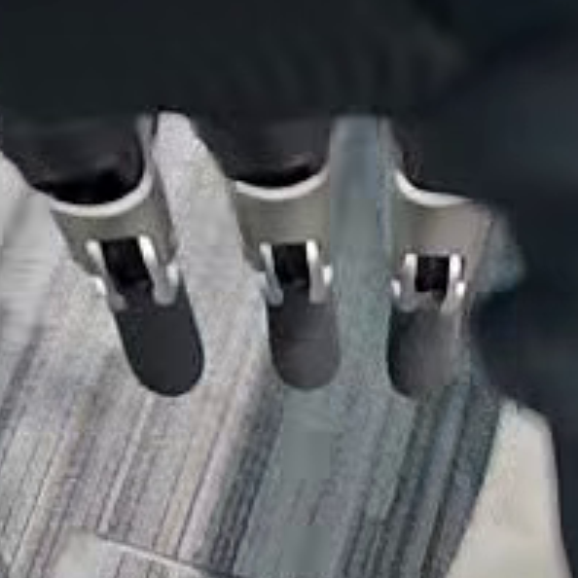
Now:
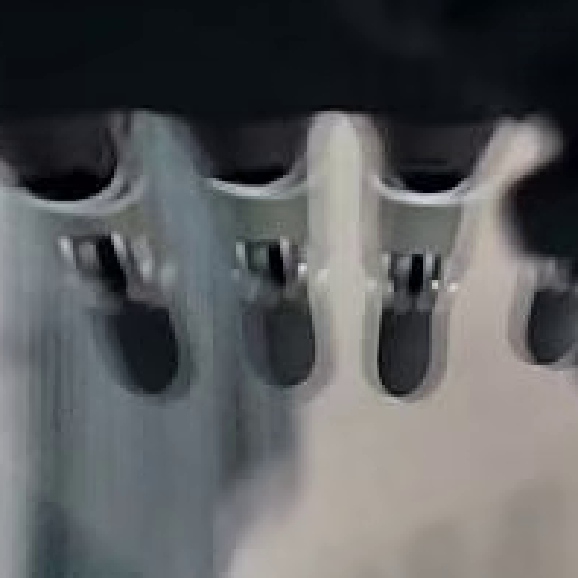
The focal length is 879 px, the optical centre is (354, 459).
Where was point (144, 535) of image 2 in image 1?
[347, 455]
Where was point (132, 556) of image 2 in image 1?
[333, 468]
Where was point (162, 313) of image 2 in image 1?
on the gripper
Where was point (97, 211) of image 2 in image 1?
on the gripper
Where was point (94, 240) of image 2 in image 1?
on the gripper
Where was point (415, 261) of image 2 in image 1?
on the gripper
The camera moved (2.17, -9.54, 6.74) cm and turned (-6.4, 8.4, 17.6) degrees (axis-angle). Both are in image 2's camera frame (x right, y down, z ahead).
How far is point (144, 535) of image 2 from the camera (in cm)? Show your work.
Match in image 1: (347, 455)
Lens distortion: small
Without the rotation = (347, 455) rotated by (6.4, -8.4, -17.6) degrees = (202, 379)
Parallax in y = 379 - 535 = -156 px
Pixels from centre = 379 - 459 = -80 px
Depth = (focal length * move down - pixels from centre * move ahead) / parallax = (879 * (-9.54) - (-80) * 6.74) / (-156) = (-8385.66 - (-539.2)) / (-156) = -7846.46 / (-156) = 50.3 cm
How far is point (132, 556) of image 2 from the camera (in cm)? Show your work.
Match in image 1: (333, 468)
Lens distortion: small
Without the rotation = (333, 468) rotated by (6.4, -8.4, -17.6) degrees = (193, 396)
Parallax in y = 396 - 556 = -160 px
Pixels from centre = 396 - 459 = -63 px
Depth = (focal length * move down - pixels from centre * move ahead) / parallax = (879 * (-9.54) - (-63) * 6.74) / (-160) = (-8385.66 - (-424.62)) / (-160) = -7961.04 / (-160) = 49.8 cm
